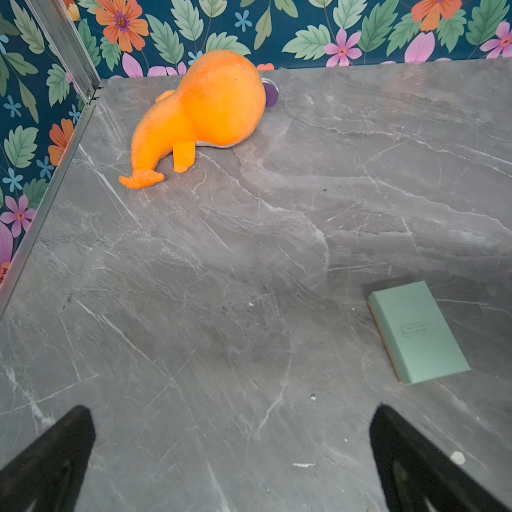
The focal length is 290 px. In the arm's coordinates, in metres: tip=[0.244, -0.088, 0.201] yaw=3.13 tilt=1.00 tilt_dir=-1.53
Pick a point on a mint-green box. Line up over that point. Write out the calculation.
Mint-green box: at (419, 340)
Going straight down, the gripper lands at: (255, 429)
Gap right in the image: about 0.154 m
Gap up in the image: about 0.066 m
Image right, in the arm's axes = (cos(yaw), sin(yaw)) = (cos(3.13), sin(3.13)) = (-1.000, 0.012)
Image up, in the arm's axes = (-sin(yaw), cos(yaw)) = (-0.012, -1.000)
Move = gap right * image right + gap up * image up = 0.154 * (-1.000, 0.012) + 0.066 * (-0.012, -1.000) = (-0.155, -0.064) m
Target = tip + move = (0.244, -0.088) + (-0.155, -0.064) = (0.089, -0.152) m
Length of the move = sqrt((-0.155)^2 + (-0.064)^2) = 0.168 m
Lined up to begin with (within 0.02 m)? 0.168 >= 0.02, so no
